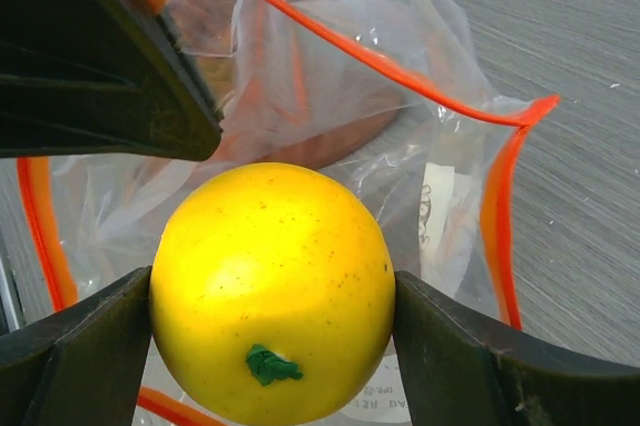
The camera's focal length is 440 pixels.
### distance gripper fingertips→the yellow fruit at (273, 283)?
~1.7in.

